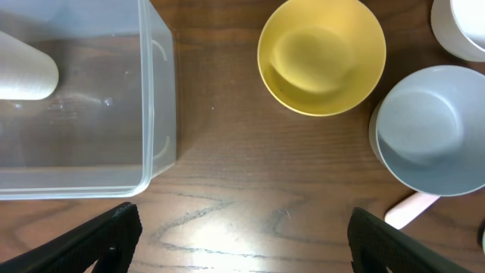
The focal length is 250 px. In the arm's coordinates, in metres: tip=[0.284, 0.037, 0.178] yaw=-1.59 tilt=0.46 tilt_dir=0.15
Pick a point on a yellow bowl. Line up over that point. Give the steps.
Yellow bowl: at (322, 45)
Spot straight below the gripper: (254, 169)
Gap right in the picture: about 0.075 m
Gap up in the picture: about 0.140 m
Picture right, in the arm's axes = (cos(yaw), sin(yaw)) = (cos(-1.59), sin(-1.59)) = (-0.019, -1.000)
Picture up, in the arm's axes = (-sin(yaw), cos(yaw)) = (1.000, -0.019)
Move = gap right * picture right + gap up * picture up = 0.075 * (-0.019, -1.000) + 0.140 * (1.000, -0.019) = (0.139, -0.078) m
Target = tip + move = (0.284, 0.037) + (0.139, -0.078) = (0.423, -0.041) m
Length of the move = sqrt(0.139^2 + (-0.078)^2) = 0.159 m
Lined up before moving (within 0.02 m)? 0.159 >= 0.02, so no
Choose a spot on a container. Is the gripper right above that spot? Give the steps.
Container: at (88, 137)
Spot straight below the gripper: (254, 169)
Gap right in the picture: about -0.203 m
Gap up in the picture: about 0.035 m
Picture right, in the arm's axes = (cos(yaw), sin(yaw)) = (cos(-1.59), sin(-1.59)) = (-0.019, -1.000)
Picture up, in the arm's axes = (-sin(yaw), cos(yaw)) = (1.000, -0.019)
Move = gap right * picture right + gap up * picture up = -0.203 * (-0.019, -1.000) + 0.035 * (1.000, -0.019) = (0.039, 0.202) m
Target = tip + move = (0.284, 0.037) + (0.039, 0.202) = (0.323, 0.239) m
Length of the move = sqrt(0.039^2 + 0.202^2) = 0.206 m
Lined up (within 0.02 m)? 0.206 >= 0.02, so no
